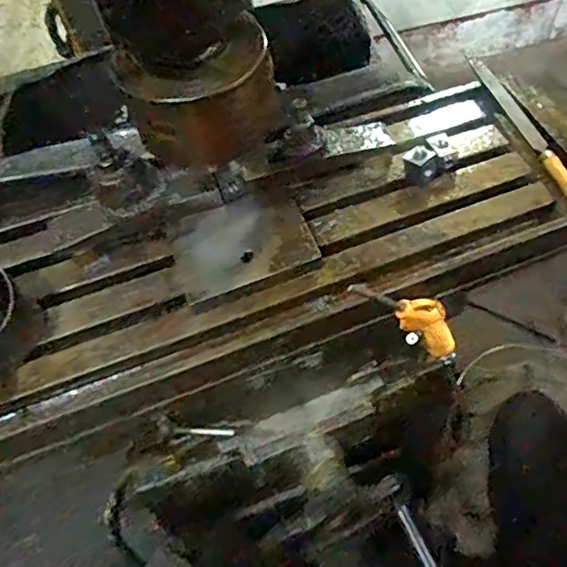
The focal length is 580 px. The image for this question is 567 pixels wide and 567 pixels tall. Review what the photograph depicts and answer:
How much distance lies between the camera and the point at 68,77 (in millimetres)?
753

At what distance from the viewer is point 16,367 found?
0.543 meters

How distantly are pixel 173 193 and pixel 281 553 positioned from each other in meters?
0.448

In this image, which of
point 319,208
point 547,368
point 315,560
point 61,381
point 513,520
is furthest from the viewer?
point 547,368

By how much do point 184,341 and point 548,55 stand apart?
6.797ft

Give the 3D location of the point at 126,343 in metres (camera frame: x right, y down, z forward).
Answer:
(-0.137, 0.051, 0.555)

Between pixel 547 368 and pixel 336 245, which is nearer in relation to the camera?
pixel 336 245

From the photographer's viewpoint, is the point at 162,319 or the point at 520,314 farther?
the point at 520,314

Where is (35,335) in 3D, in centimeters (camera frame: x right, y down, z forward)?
(-21.3, 4.3, 55.5)

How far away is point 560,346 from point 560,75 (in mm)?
1259

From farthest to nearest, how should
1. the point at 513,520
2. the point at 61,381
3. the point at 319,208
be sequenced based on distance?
the point at 513,520 → the point at 319,208 → the point at 61,381

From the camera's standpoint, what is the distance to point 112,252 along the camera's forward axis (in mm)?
596

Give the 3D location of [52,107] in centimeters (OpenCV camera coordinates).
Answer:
(-27.9, -21.8, 74.3)

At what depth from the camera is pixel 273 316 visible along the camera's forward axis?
0.561 meters

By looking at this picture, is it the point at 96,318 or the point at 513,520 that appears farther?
the point at 513,520

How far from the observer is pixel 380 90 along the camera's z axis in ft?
2.234

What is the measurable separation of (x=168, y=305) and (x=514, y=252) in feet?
1.131

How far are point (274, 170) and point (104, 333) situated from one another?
0.220m

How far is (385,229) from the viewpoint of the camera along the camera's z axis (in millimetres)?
574

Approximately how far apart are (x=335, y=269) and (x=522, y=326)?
1.038 meters

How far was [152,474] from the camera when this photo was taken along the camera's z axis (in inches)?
28.21

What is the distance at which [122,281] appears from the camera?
586 mm

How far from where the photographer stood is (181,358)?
1.831 ft
